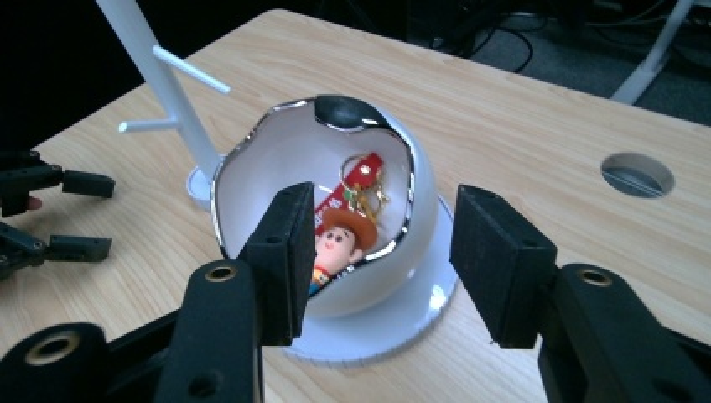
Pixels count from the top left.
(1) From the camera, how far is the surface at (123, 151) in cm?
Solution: About 40.5 cm
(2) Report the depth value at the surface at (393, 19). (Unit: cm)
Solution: About 147.0 cm
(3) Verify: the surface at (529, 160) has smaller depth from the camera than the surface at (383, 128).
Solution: Nope
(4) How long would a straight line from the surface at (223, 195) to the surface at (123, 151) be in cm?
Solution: About 25.4 cm
